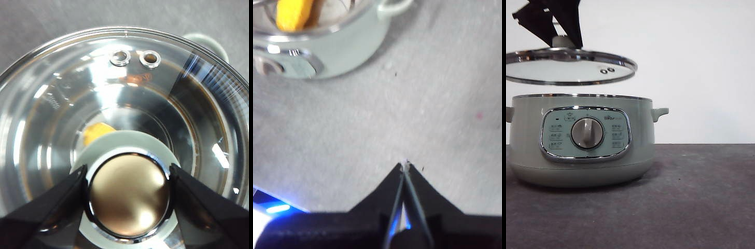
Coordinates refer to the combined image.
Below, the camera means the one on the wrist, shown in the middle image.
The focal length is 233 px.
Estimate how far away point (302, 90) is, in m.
0.379
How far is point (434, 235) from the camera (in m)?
0.067
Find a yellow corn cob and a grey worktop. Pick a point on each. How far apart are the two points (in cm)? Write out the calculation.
Yellow corn cob: at (293, 14), depth ≈ 29.3 cm
Grey worktop: at (469, 103), depth ≈ 40.4 cm
Gap in the image plane ≈ 27.1 cm
Depth gap = 40.4 - 29.3 = 11.1 cm
Distance = √(gap in the image plane² + depth gap²) = √(27.1² + 11.1²) = 29.3 cm
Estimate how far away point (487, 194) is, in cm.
38.2
